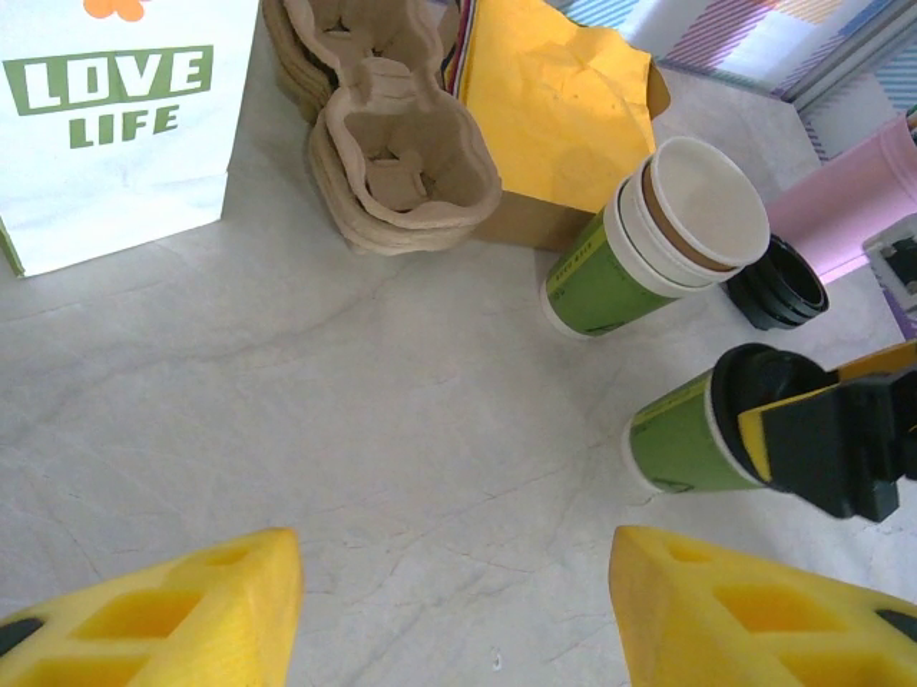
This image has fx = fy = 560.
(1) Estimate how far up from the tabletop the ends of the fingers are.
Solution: 231 mm
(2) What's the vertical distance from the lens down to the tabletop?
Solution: 321 mm
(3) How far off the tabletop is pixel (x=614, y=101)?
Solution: 47 mm
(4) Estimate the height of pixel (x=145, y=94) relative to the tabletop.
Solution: 115 mm
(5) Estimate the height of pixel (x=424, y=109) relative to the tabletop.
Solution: 65 mm
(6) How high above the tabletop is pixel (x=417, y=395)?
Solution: 0 mm
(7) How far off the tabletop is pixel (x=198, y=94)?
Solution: 111 mm
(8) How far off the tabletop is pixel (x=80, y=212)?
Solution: 47 mm
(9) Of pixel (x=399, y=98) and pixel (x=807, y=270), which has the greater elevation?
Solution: pixel (x=399, y=98)
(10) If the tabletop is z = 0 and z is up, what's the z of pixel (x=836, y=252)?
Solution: 59 mm
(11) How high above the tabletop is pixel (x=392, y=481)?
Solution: 0 mm
